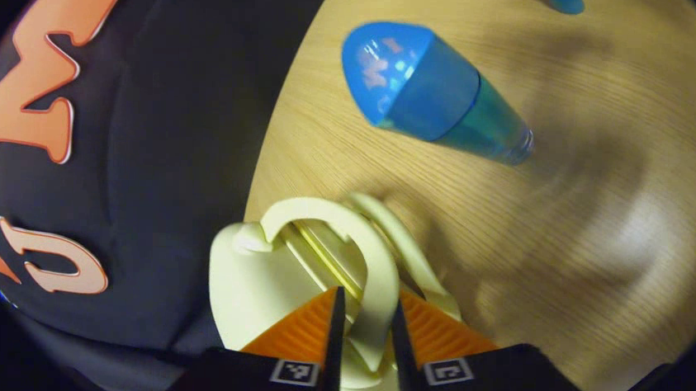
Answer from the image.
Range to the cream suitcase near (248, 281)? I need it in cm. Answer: Roughly 17.8 cm from the viewpoint.
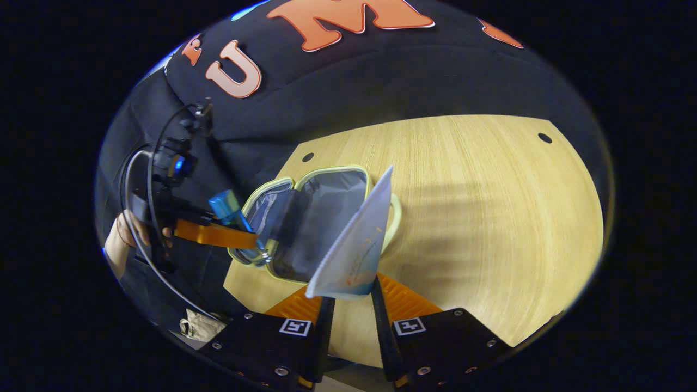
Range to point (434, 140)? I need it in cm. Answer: Roughly 44.2 cm from the viewpoint.
